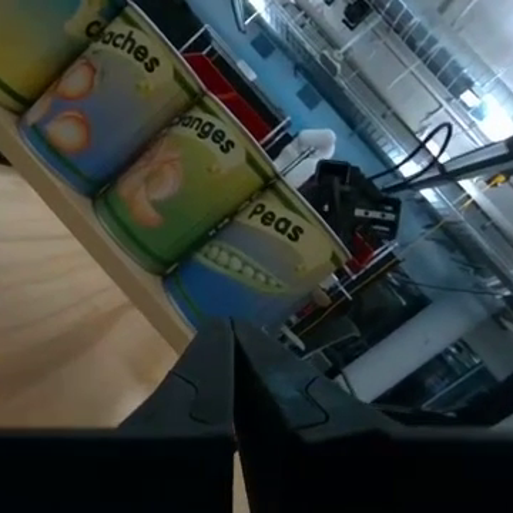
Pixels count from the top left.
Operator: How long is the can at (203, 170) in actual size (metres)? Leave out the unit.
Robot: 0.096
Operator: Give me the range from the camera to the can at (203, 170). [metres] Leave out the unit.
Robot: 0.261
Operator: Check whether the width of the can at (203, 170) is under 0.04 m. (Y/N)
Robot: N
